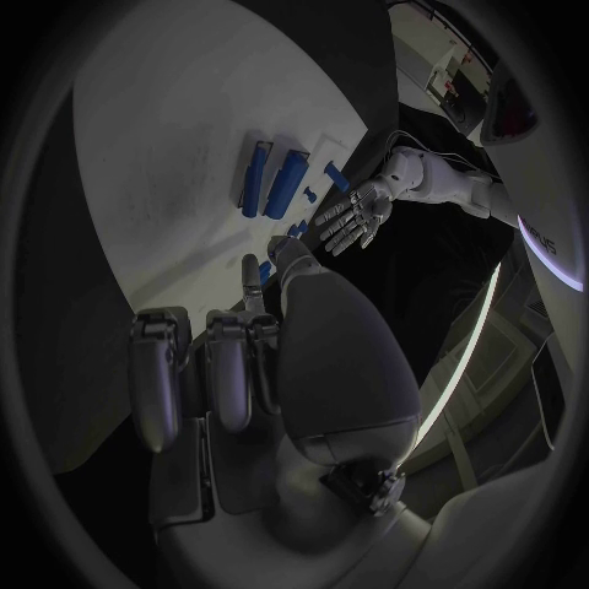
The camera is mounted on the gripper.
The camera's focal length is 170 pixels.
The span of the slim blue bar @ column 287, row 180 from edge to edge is 0.023 metres.
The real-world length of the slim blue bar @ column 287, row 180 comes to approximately 0.064 metres.
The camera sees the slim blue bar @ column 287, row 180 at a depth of 0.156 metres.
